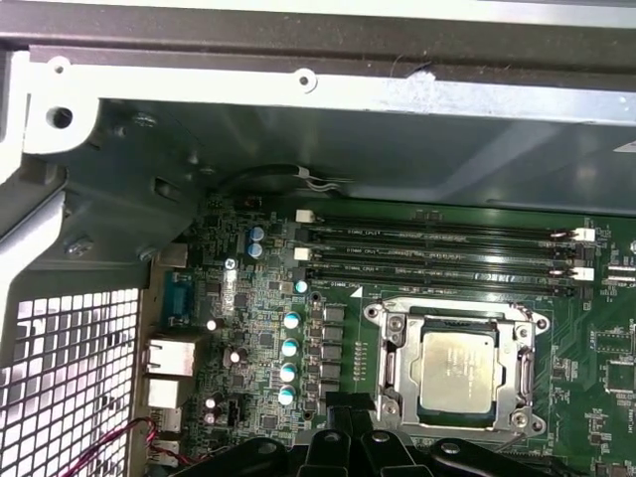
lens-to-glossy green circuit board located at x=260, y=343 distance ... 22 centimeters
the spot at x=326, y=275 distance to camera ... 22 centimeters
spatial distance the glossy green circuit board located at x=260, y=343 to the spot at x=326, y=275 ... 5 centimeters
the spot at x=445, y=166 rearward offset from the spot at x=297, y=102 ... 8 centimeters
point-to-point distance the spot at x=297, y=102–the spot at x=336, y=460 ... 8 centimeters
